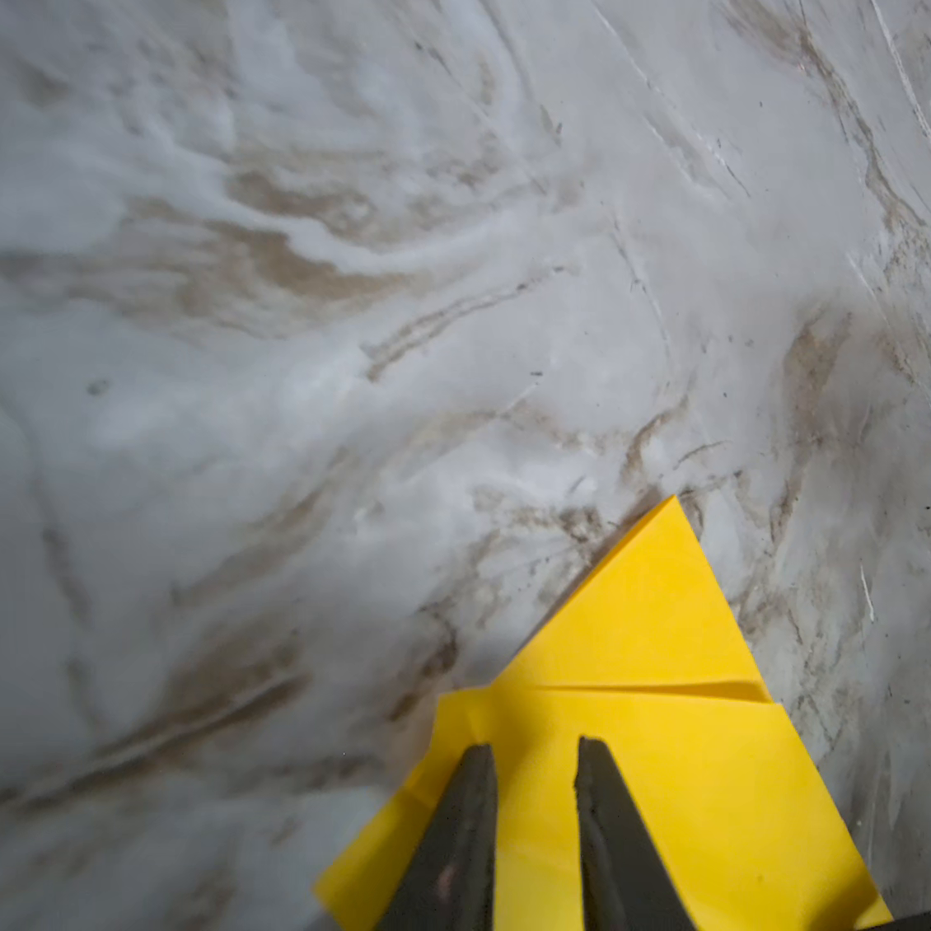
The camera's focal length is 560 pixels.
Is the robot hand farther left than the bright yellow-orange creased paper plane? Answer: Yes
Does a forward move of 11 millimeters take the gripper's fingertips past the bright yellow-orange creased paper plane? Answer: No
